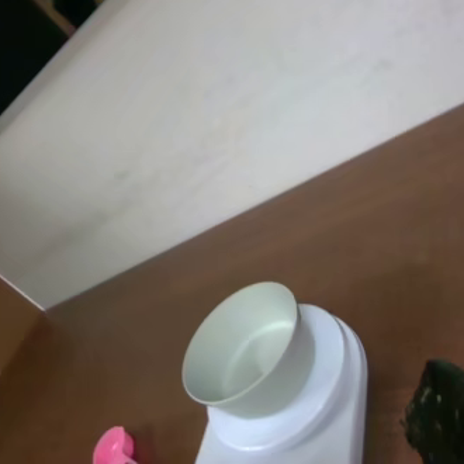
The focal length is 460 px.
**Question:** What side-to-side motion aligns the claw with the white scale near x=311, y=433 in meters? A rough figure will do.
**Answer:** right: 0.08 meters

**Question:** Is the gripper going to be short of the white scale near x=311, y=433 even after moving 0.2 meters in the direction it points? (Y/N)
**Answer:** N

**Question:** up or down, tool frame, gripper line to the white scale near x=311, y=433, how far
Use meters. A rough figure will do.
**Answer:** down: 0.22 meters

